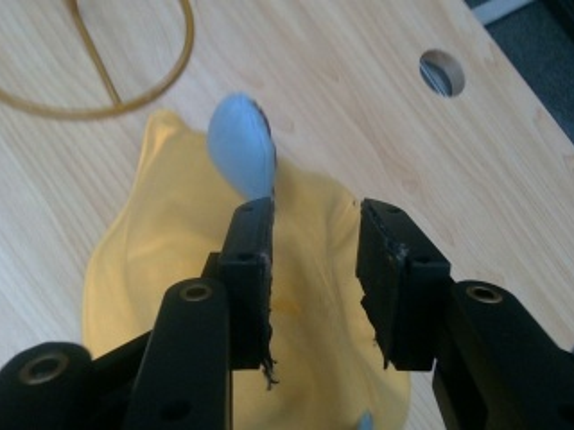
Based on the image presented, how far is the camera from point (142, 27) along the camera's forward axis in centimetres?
27.8

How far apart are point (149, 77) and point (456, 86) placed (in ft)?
0.916

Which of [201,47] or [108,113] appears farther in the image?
[201,47]

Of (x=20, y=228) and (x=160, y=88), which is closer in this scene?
(x=20, y=228)

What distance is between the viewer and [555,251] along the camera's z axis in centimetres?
34.9

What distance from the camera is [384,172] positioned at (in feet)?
1.034

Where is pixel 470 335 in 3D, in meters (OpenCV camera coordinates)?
(0.029, 0.019, 0.062)

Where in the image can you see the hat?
(167, 269)

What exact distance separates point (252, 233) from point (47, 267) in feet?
0.628

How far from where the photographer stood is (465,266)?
1.038 feet

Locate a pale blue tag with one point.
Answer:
(244, 156)

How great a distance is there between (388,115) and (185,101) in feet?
0.548

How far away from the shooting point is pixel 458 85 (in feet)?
1.225

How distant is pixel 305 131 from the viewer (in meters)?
0.301

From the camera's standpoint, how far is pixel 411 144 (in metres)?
0.331

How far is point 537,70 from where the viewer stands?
1.366 meters

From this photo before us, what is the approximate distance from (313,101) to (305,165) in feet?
0.185

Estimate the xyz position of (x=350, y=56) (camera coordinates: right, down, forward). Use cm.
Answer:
(5.4, -13.6, 33.4)

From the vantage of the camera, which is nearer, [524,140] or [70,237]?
[70,237]
